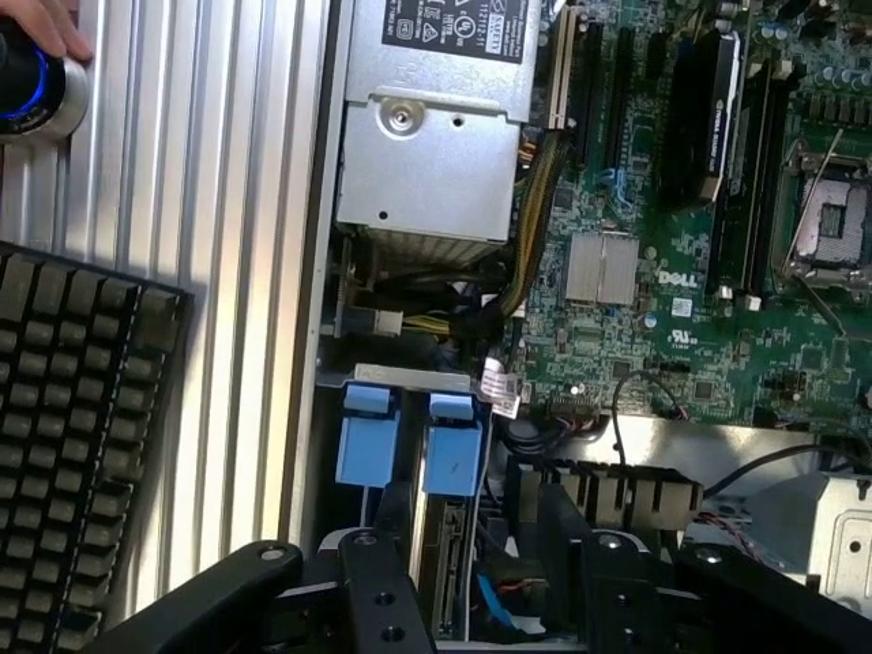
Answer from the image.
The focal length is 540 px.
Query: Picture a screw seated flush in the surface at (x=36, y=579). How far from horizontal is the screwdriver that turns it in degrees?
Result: 83
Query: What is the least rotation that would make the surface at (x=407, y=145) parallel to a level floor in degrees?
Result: 3
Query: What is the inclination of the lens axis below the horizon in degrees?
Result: 87
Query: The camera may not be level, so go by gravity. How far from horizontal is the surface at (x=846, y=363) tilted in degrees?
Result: 2
